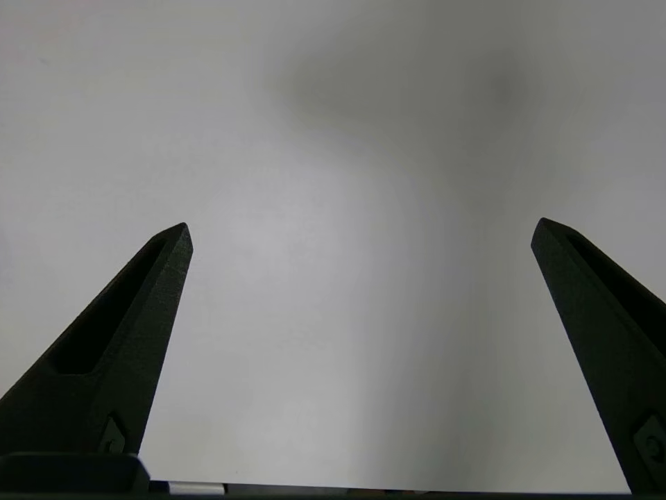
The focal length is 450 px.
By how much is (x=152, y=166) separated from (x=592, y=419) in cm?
32.4

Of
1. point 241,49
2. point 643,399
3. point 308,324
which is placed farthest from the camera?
point 308,324

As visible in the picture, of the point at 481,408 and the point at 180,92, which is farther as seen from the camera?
the point at 481,408

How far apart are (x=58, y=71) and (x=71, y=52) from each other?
1.3 cm

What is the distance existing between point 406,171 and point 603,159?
109 millimetres

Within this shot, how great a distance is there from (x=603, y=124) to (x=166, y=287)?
9.65 inches

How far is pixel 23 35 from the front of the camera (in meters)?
0.234

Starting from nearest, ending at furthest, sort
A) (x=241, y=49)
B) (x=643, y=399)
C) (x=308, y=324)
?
1. (x=643, y=399)
2. (x=241, y=49)
3. (x=308, y=324)

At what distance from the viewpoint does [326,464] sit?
0.317m

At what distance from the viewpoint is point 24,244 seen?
268 millimetres

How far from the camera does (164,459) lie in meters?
0.318

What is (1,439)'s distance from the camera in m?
0.064

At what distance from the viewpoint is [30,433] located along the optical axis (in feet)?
0.213

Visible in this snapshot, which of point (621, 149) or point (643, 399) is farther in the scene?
point (621, 149)

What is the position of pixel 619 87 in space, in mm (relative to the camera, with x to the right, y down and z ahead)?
(152, -86, 241)

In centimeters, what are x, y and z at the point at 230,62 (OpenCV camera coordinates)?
(-5.4, -9.8, 23.8)

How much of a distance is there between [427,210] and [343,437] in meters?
0.166

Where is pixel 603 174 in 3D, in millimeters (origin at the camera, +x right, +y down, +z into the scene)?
(151, -42, 254)

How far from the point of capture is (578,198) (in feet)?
0.846

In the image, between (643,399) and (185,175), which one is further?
(185,175)

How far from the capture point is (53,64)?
238 millimetres

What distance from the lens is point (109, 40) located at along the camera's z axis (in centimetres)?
23.5

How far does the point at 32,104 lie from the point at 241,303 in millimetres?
159
